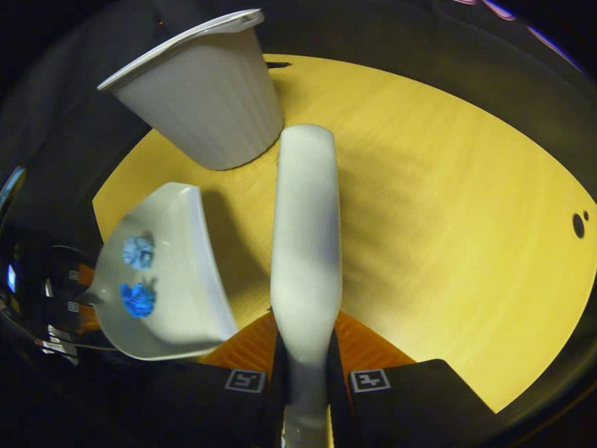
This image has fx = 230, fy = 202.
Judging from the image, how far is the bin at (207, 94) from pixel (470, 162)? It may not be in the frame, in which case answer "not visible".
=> 32.8 cm.
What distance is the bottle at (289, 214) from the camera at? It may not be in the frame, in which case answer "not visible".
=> not visible
